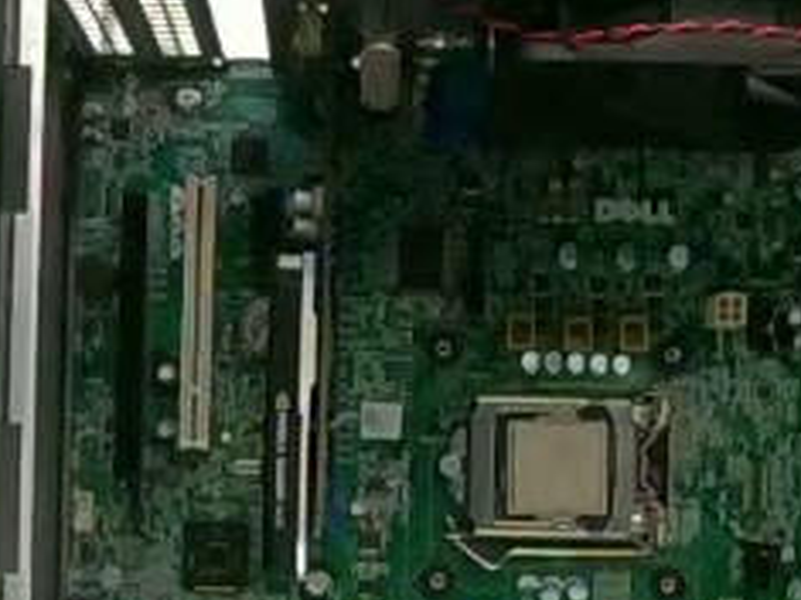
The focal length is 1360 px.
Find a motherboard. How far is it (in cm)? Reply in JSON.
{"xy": [420, 369], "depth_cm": 43.6}
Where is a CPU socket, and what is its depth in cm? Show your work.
Location: (567, 475)
Endpoints: (464, 478), (665, 473)
Span in pixels = √((665 − 464)² + (478 − 473)²) = 201 px
True span ≈ 6.5 cm
Depth = focal length × true span ÷ span in pixels = 1360 × 6.5 ÷ 201 = 44.0 cm
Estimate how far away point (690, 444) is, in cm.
43.8
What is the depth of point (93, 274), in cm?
43.3
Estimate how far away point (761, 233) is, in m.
0.439
